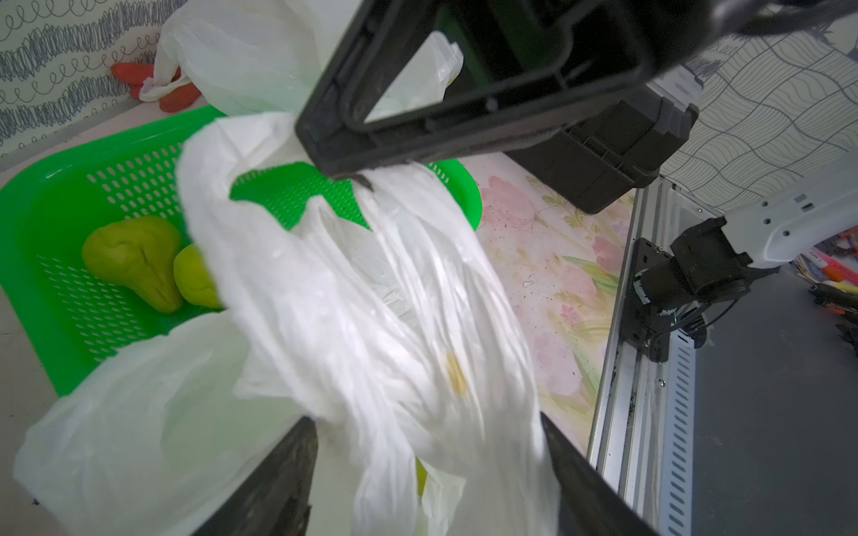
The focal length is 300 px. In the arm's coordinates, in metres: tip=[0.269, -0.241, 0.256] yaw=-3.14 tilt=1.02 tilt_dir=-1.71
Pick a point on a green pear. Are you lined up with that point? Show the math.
Green pear: pixel (129, 252)
Where the gripper would land, going straight down: (368, 444)
Error right in the image ≈ -0.220 m
Error up in the image ≈ 0.132 m
Image right, in the arm's axes = (cos(yaw), sin(yaw)) = (cos(-3.14), sin(-3.14)) = (-1.000, -0.002)
Image up, in the arm's axes = (-sin(yaw), cos(yaw)) = (0.002, -1.000)
Move = error right * image right + error up * image up = -0.220 * (-1.000, -0.002) + 0.132 * (0.002, -1.000) = (0.220, -0.132) m
Target = tip + move = (0.269, -0.241) + (0.220, -0.132) = (0.489, -0.373) m
Distance to move = sqrt(0.220^2 + (-0.132)^2) = 0.257 m
Lined up (within 0.02 m)? 0.257 >= 0.02, so no
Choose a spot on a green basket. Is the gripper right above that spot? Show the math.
Green basket: pixel (105, 181)
Where the gripper would land, going straight down: (368, 444)
Error right in the image ≈ -0.260 m
Error up in the image ≈ 0.191 m
Image right, in the arm's axes = (cos(yaw), sin(yaw)) = (cos(-3.14), sin(-3.14)) = (-1.000, -0.002)
Image up, in the arm's axes = (-sin(yaw), cos(yaw)) = (0.002, -1.000)
Move = error right * image right + error up * image up = -0.260 * (-1.000, -0.002) + 0.191 * (0.002, -1.000) = (0.260, -0.190) m
Target = tip + move = (0.269, -0.241) + (0.260, -0.190) = (0.529, -0.431) m
Distance to move = sqrt(0.260^2 + (-0.190)^2) = 0.322 m
Lined up (within 0.02 m)? 0.322 >= 0.02, so no
